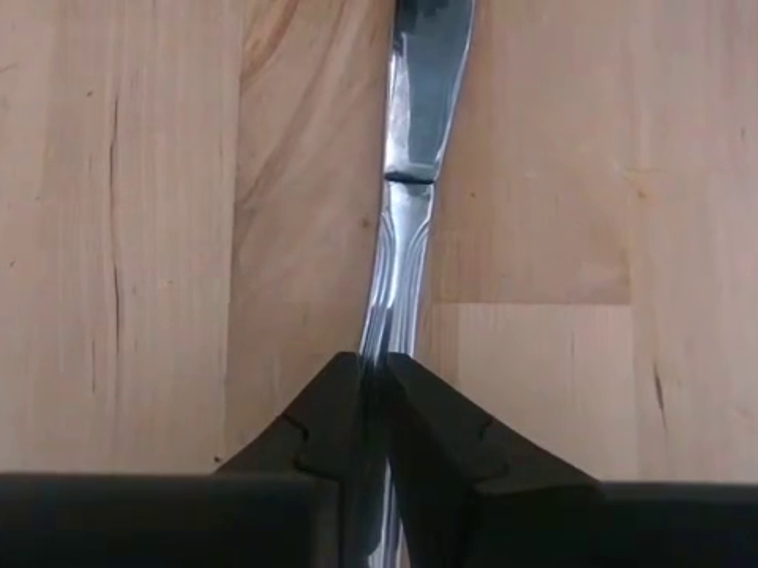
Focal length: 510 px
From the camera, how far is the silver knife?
0.092 m

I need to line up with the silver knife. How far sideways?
right 0.008 m

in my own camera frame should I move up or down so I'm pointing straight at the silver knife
up

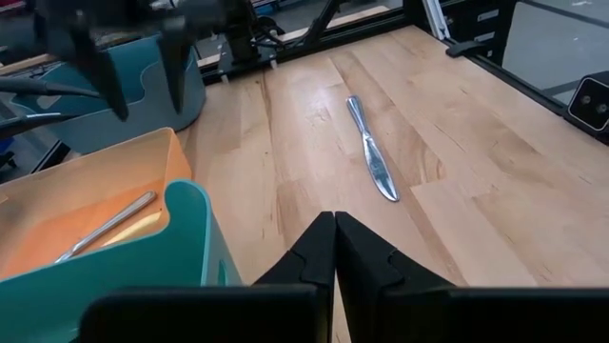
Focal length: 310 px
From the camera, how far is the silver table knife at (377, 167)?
0.360 m

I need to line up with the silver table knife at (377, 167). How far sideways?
right 0.071 m

